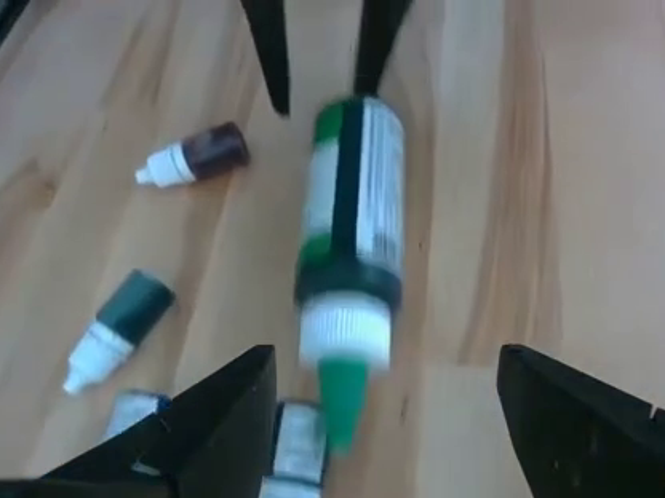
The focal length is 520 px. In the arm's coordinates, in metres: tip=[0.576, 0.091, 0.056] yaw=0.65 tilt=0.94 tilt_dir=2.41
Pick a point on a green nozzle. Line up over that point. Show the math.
Green nozzle: pixel (342, 372)
Going straight down, the gripper lands at: (432, 443)
Gap right in the image ≈ -0.019 m
Gap up in the image ≈ 0.012 m
Image right, in the arm's axes = (cos(yaw), sin(yaw)) = (cos(0.65), sin(0.65)) = (0.796, 0.605)
Image up, in the arm's axes = (-sin(yaw), cos(yaw)) = (-0.605, 0.796)
Move = gap right · image right + gap up · image up = -0.019 · (0.796, 0.605) + 0.012 · (-0.605, 0.796) = (-0.022, -0.002) m
Target = tip + move = (0.576, 0.091) + (-0.022, -0.002) = (0.554, 0.089) m
Length of the move = √((-0.022)² + (-0.002)²) = 0.022 m
Lined up to begin with (within 0.02 m)? 0.022 ≥ 0.02, so no
